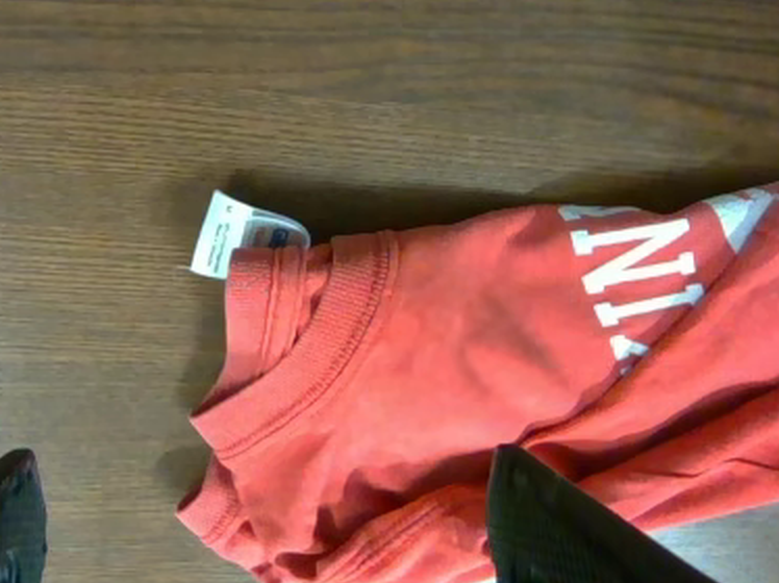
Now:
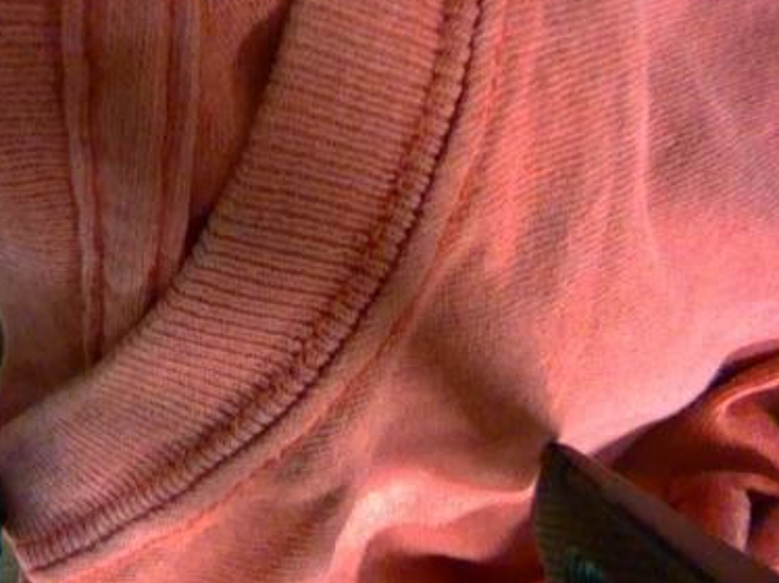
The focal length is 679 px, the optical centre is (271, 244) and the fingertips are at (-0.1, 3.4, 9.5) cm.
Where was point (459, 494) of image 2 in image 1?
[388, 454]
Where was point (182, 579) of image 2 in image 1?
[278, 461]
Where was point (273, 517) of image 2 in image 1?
[312, 437]
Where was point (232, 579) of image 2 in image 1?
[296, 461]
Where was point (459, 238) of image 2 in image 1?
[373, 350]
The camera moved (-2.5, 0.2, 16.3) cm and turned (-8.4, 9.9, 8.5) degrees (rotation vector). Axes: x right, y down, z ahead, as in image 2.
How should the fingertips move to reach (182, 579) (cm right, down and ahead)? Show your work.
Match in image 1: (278, 461)
Lens distortion: small
Without the rotation = (278, 461) rotated by (8.4, -9.9, -8.5) degrees = (186, 362)
Parallax in y = 362 − 579 = -217 px
Pixels from centre = 362 − 244 = 118 px
Depth = (focal length × move down − pixels from centre × move ahead) ÷ parallax = (679 × 0.2 − 118 × 16.3) ÷ (-217) = (135.8 − 1923.4) ÷ (-217) = -1787.6 ÷ (-217) = 8.2 cm
Right of the camera = (x − centre x) × depth ÷ focal length = (182 − 271) × 8.2 ÷ 679 = -1.1 cm
Down from the camera = (y − centre y) × depth ÷ focal length = (579 − 244) × 8.2 ÷ 679 = 4.0 cm
From the fingertips = (right, down, depth) − fingertips = (-1.1, 4.0, 8.2) − (-0.1, 3.4, 9.5) = (-1.0, 0.6, -1.3) cm
Would closing now pinch that exact spot? yes
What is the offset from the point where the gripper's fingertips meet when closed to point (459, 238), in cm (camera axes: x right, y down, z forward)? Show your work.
Match in image 1: (373, 350)
Lens distortion: small
Without the rotation = (373, 350) rotated by (8.4, -9.9, -8.5) degrees = (262, 242)
Parallax in x = 262 − 459 = -197 px
Pixels from centre = 262 − 271 = -9 px
Depth = (focal length × move right − pixels from centre × move ahead) ÷ parallax = (679 × (-2.5) − (-9) × 16.3) ÷ (-197) = (-1697.5 − (-146.7)) ÷ (-197) = -1550.8 ÷ (-197) = 7.9 cm
Right of the camera = (x − centre x) × depth ÷ focal length = (459 − 271) × 7.9 ÷ 679 = 2.2 cm
Down from the camera = (y − centre y) × depth ÷ focal length = (238 − 244) × 7.9 ÷ 679 = -0.1 cm
From the fingertips = (right, down, depth) − fingertips = (2.2, -0.1, 7.9) − (-0.1, 3.4, 9.5) = (2.3, -3.5, -1.6) cm
Would closing now pinch that exact spot? no
